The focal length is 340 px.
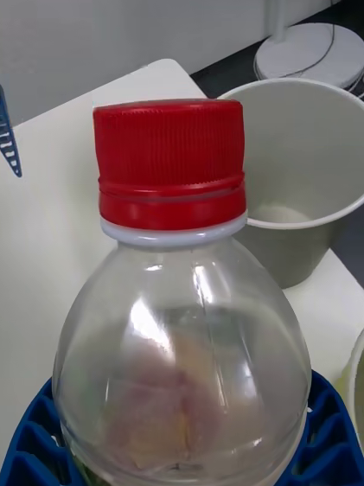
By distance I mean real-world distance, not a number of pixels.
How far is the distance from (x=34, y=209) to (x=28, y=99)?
124.5 cm

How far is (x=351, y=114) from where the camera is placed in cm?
37.6

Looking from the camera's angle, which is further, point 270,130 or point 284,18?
point 284,18

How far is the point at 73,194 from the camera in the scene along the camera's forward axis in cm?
68.4

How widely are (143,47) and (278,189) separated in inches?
60.36

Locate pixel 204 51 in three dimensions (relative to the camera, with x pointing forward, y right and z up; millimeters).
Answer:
(1914, 128, 1089)

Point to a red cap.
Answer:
(171, 166)

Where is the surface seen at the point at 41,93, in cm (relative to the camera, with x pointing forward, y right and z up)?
(165.9, -68.7, 73.6)

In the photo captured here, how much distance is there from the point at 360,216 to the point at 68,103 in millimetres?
1129

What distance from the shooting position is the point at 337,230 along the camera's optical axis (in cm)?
34.1

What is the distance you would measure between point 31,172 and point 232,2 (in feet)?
5.363

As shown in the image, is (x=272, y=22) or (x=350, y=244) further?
(x=272, y=22)

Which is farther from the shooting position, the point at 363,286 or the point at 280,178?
the point at 363,286

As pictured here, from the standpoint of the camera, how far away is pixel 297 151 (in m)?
0.474

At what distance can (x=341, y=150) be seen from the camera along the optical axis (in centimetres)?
41.4

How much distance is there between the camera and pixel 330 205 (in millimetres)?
473

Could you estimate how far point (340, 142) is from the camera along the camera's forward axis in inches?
16.16

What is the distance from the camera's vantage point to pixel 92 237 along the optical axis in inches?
24.55
